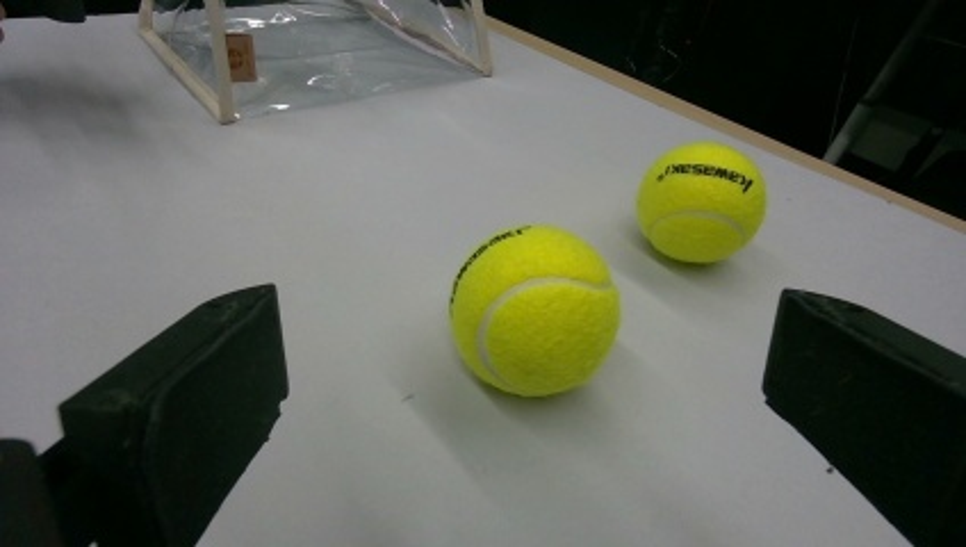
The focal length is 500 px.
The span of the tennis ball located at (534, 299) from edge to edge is 6 centimeters.
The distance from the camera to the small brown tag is 33 centimeters.
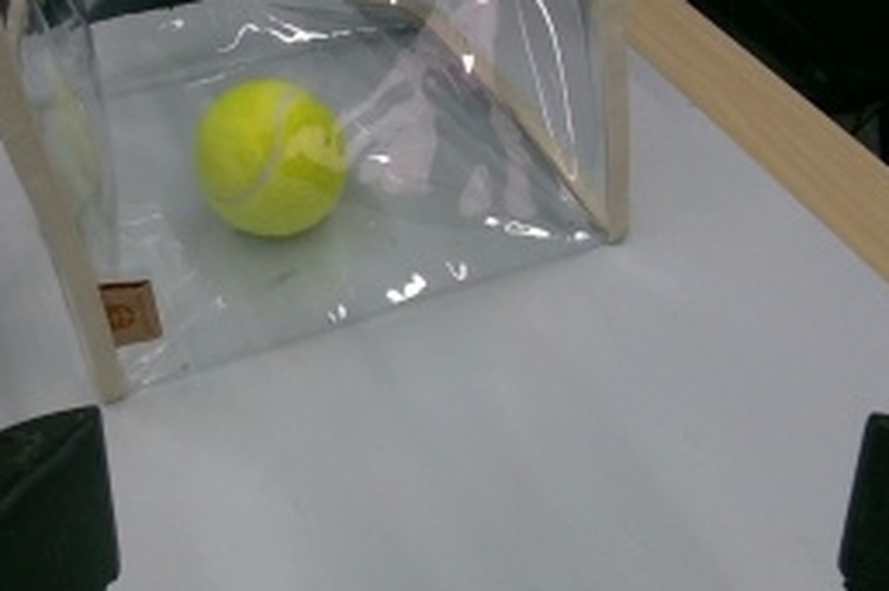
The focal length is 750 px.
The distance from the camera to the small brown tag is 26 centimeters.
